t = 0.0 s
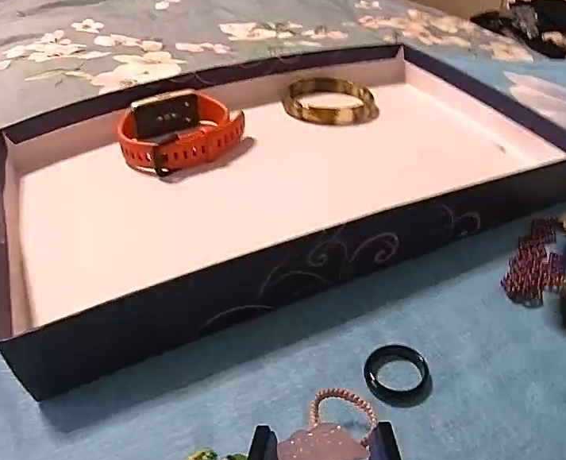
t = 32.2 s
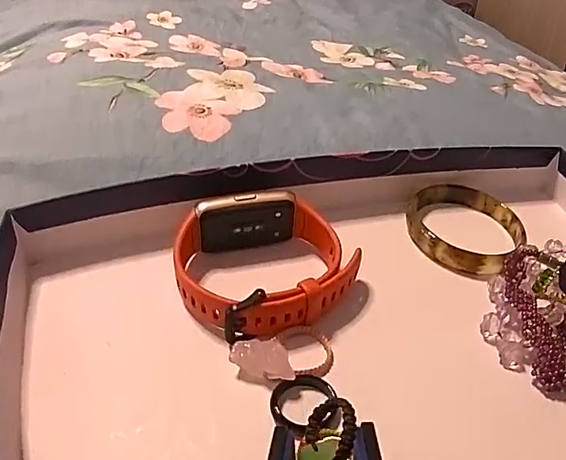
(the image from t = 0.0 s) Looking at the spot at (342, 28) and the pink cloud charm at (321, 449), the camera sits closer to the pink cloud charm at (321, 449).
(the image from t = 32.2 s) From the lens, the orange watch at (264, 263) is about 0.21 m away.
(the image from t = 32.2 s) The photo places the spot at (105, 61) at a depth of 0.50 m.
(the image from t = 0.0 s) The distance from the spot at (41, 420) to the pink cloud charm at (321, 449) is 0.10 m.
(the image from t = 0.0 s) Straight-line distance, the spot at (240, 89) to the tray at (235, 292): 0.20 m.
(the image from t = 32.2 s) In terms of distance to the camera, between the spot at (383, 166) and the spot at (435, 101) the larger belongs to the spot at (435, 101).
